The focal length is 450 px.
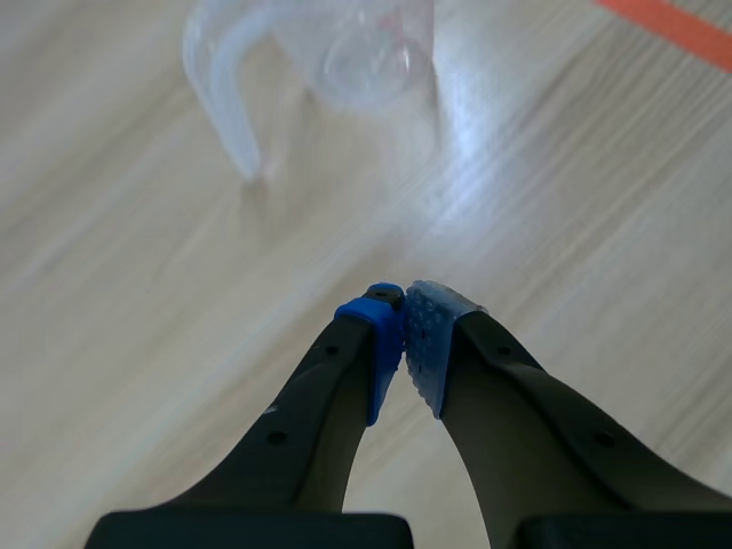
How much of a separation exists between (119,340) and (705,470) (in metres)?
0.283

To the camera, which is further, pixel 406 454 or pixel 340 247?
pixel 340 247

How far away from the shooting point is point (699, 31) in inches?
9.07

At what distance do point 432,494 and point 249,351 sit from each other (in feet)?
0.363

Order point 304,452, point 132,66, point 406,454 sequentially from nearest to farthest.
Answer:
point 304,452 → point 406,454 → point 132,66

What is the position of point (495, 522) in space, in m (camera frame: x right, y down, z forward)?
(0.025, 0.048, 0.090)

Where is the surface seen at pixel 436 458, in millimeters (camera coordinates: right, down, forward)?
(30, 77, 198)

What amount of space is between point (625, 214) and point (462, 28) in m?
0.143

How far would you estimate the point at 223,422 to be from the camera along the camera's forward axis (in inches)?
8.70

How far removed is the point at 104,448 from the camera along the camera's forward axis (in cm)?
22.9

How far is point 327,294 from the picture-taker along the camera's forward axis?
0.752 ft

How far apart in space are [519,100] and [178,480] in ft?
0.857

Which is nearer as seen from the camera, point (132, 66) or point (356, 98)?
point (356, 98)

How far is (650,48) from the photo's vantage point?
233 millimetres

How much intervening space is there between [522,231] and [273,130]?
0.153 m

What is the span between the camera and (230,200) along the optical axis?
25.7 centimetres

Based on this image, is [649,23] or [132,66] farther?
[132,66]

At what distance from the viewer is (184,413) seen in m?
0.226

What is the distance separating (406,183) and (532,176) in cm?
6.4

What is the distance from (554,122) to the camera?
23.2 centimetres

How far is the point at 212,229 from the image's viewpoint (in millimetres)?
254

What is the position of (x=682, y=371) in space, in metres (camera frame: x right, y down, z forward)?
(0.133, 0.037, 0.188)

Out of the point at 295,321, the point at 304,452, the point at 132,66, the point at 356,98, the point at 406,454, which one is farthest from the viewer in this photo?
the point at 132,66
